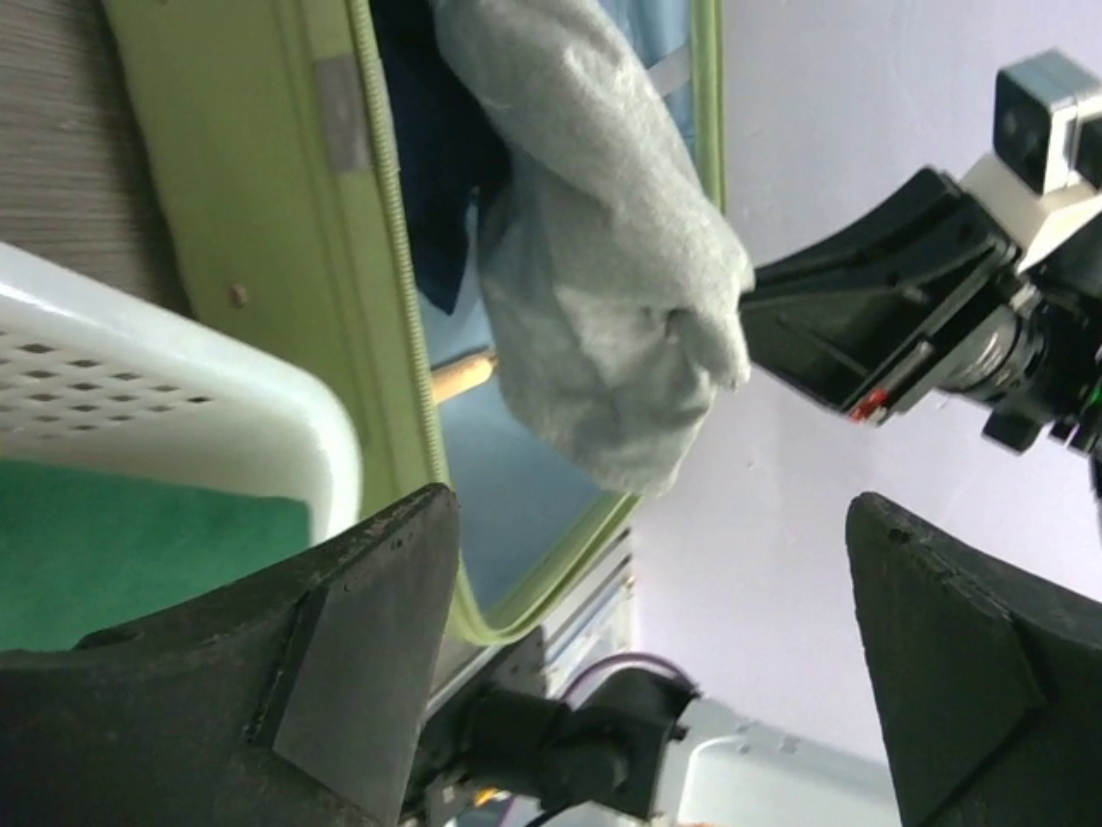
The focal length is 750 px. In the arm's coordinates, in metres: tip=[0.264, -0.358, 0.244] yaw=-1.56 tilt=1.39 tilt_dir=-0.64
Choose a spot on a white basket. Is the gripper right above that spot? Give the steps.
White basket: pixel (112, 388)
Where the gripper would land: (191, 493)
Offset right in the picture ≈ -0.005 m
Offset up in the picture ≈ 0.026 m
Picture right, in the arm's axes = (cos(yaw), sin(yaw)) = (cos(-1.56), sin(-1.56)) = (0.011, -1.000)
Picture up, in the arm's axes = (-sin(yaw), cos(yaw)) = (1.000, 0.011)
Move = offset right × picture right + offset up × picture up = -0.005 × (0.011, -1.000) + 0.026 × (1.000, 0.011) = (0.026, 0.005) m
Target = tip + move = (0.264, -0.358) + (0.026, 0.005) = (0.290, -0.353) m
Distance to move = √(0.026² + 0.005²) = 0.026 m
Lined up (within 0.02 m)? 0.026 ≥ 0.02, so no
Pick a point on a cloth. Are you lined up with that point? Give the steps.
Cloth: pixel (451, 150)
Where the gripper would land: (191, 493)
Offset right in the picture ≈ 0.165 m
Offset up in the picture ≈ 0.149 m
Picture right, in the arm's axes = (cos(yaw), sin(yaw)) = (cos(-1.56), sin(-1.56)) = (0.011, -1.000)
Picture up, in the arm's axes = (-sin(yaw), cos(yaw)) = (1.000, 0.011)
Move = offset right × picture right + offset up × picture up = 0.165 × (0.011, -1.000) + 0.149 × (1.000, 0.011) = (0.151, -0.163) m
Target = tip + move = (0.264, -0.358) + (0.151, -0.163) = (0.415, -0.521) m
Distance to move = √(0.151² + (-0.163)²) = 0.222 m
Lined up (within 0.02 m)? 0.222 ≥ 0.02, so no
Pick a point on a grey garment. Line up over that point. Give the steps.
Grey garment: pixel (610, 250)
Where the gripper would land: (191, 493)
Offset right in the picture ≈ 0.113 m
Offset up in the picture ≈ 0.082 m
Picture right, in the arm's axes = (cos(yaw), sin(yaw)) = (cos(-1.56), sin(-1.56)) = (0.011, -1.000)
Picture up, in the arm's axes = (-sin(yaw), cos(yaw)) = (1.000, 0.011)
Move = offset right × picture right + offset up × picture up = 0.113 × (0.011, -1.000) + 0.082 × (1.000, 0.011) = (0.083, -0.112) m
Target = tip + move = (0.264, -0.358) + (0.083, -0.112) = (0.347, -0.470) m
Distance to move = √(0.083² + (-0.112)²) = 0.139 m
Lined up to begin with (within 0.02 m)? 0.139 ≥ 0.02, so no
